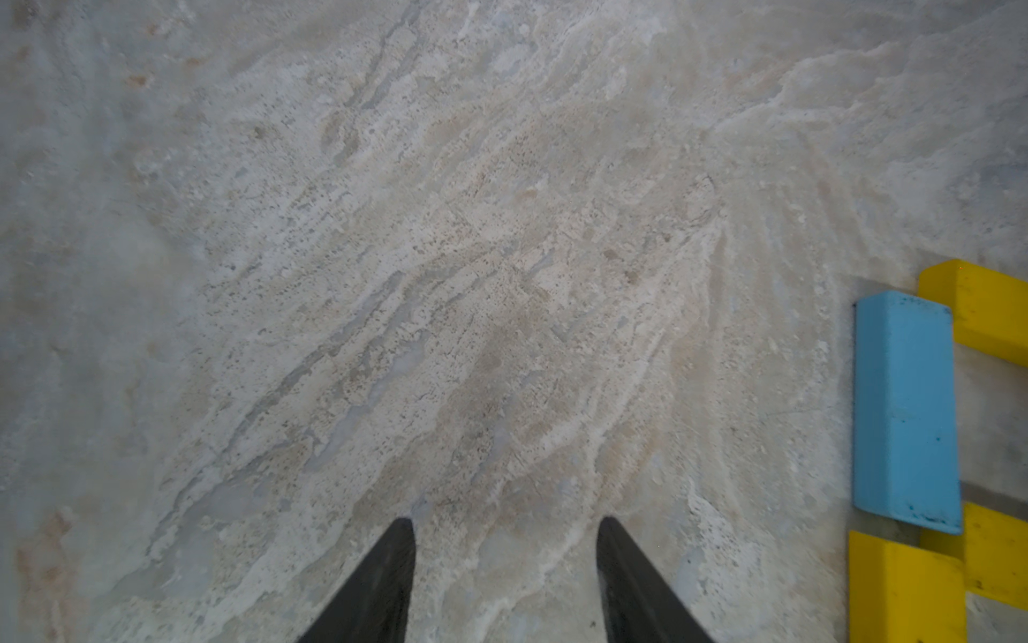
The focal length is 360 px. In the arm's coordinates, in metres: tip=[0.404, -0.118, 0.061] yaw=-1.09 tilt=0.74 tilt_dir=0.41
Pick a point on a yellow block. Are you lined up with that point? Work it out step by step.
Yellow block: at (905, 581)
Going straight down, the gripper lands at: (500, 499)
Offset right in the picture ≈ 0.147 m
Offset up in the picture ≈ -0.026 m
Picture right, in the arm's axes = (cos(yaw), sin(yaw)) = (cos(-1.09), sin(-1.09)) = (0.462, -0.887)
Picture up, in the arm's axes = (-sin(yaw), cos(yaw)) = (0.887, 0.462)
Move = offset right × picture right + offset up × picture up = 0.147 × (0.462, -0.887) + (-0.026) × (0.887, 0.462) = (0.045, -0.142) m
Goal = tip + move = (0.404, -0.118) + (0.045, -0.142) = (0.449, -0.260) m
Length of the move = √(0.045² + (-0.142)²) = 0.149 m
Lined up (within 0.02 m)? 0.149 ≥ 0.02, so no
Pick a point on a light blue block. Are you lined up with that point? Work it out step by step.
Light blue block: at (905, 405)
Going straight down, the gripper lands at: (500, 499)
Offset right in the picture ≈ 0.162 m
Offset up in the picture ≈ 0.033 m
Picture right, in the arm's axes = (cos(yaw), sin(yaw)) = (cos(-1.09), sin(-1.09)) = (0.462, -0.887)
Picture up, in the arm's axes = (-sin(yaw), cos(yaw)) = (0.887, 0.462)
Move = offset right × picture right + offset up × picture up = 0.162 × (0.462, -0.887) + 0.033 × (0.887, 0.462) = (0.104, -0.128) m
Goal = tip + move = (0.404, -0.118) + (0.104, -0.128) = (0.508, -0.246) m
Length of the move = √(0.104² + (-0.128)²) = 0.165 m
Lined up (within 0.02 m)? 0.165 ≥ 0.02, so no
